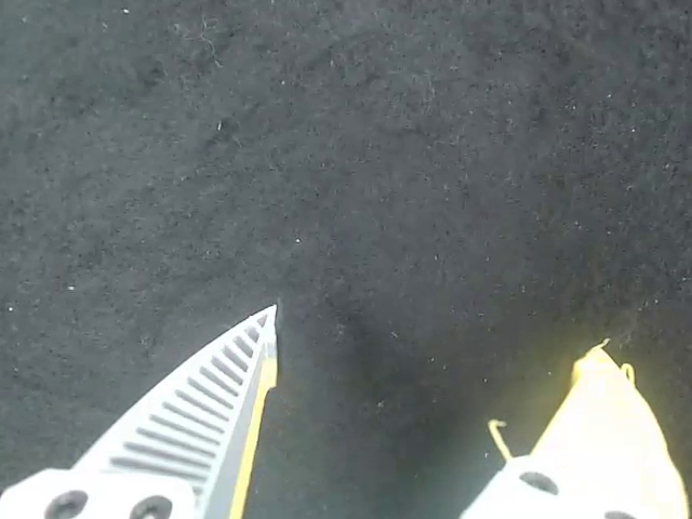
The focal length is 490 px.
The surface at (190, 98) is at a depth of 16.2 centimeters.
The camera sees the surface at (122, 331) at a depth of 16.8 centimeters.
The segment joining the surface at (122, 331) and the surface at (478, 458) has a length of 13.3 centimeters.
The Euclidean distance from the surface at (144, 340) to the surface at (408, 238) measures 9.7 centimeters.
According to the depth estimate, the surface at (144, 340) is 16.8 centimeters from the camera.
